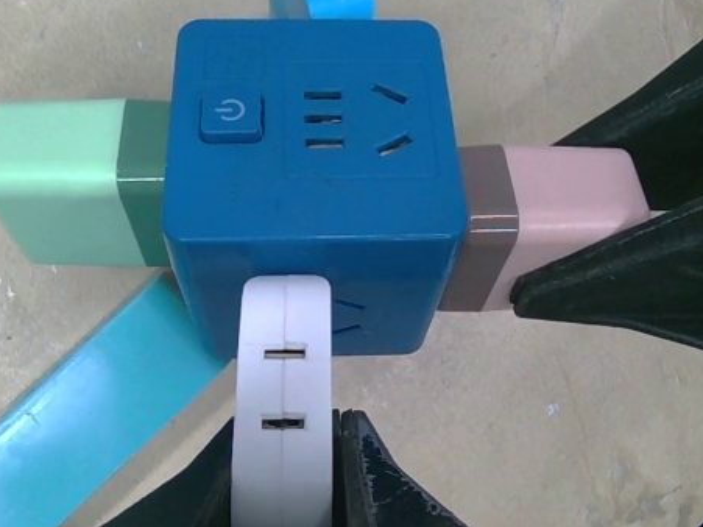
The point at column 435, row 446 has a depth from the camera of 26 cm.
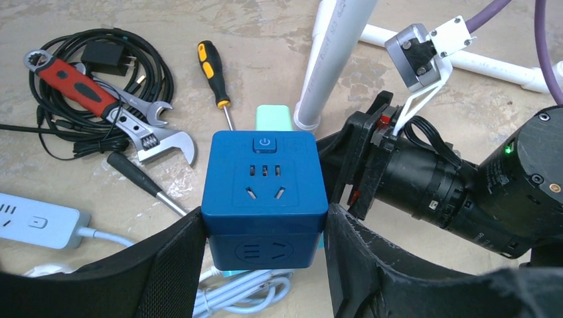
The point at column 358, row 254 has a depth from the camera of 9 cm.
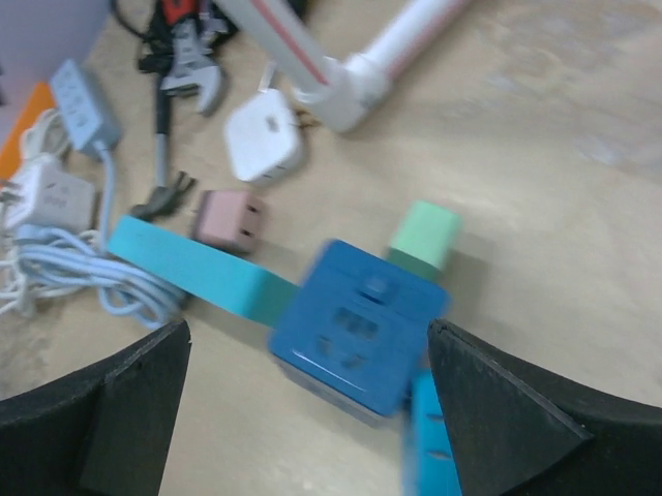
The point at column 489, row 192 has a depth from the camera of 25 cm.
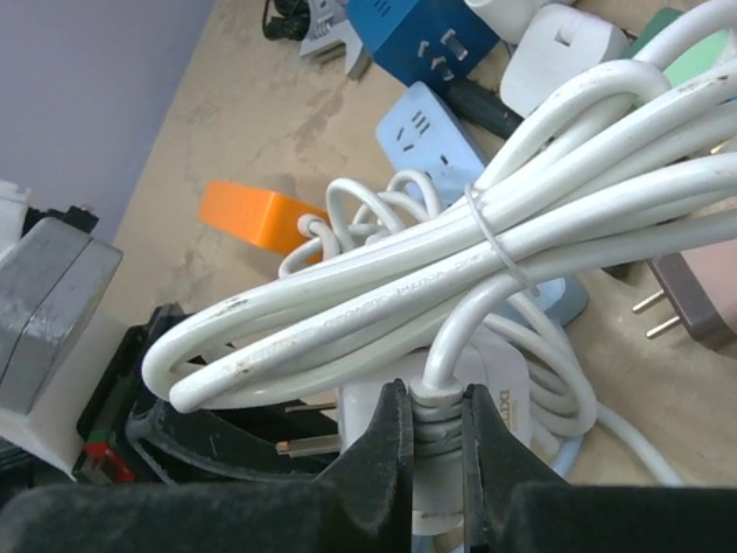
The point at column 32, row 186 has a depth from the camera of 65 cm.
